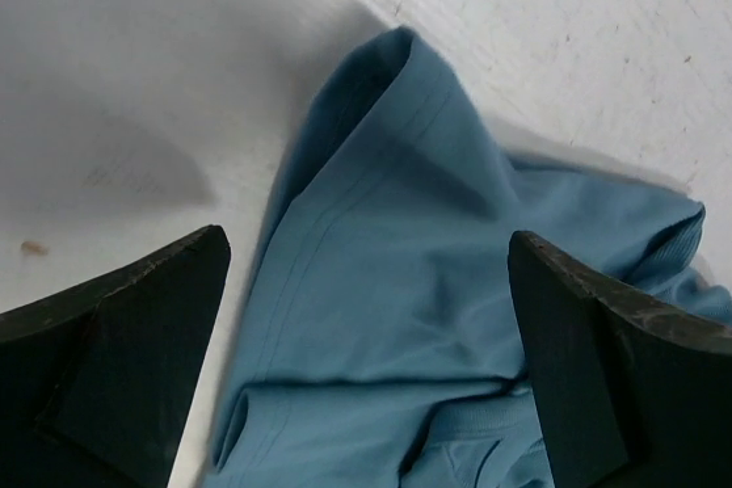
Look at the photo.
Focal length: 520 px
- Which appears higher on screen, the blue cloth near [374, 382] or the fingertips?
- the fingertips
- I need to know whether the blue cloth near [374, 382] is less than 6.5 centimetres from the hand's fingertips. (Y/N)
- N
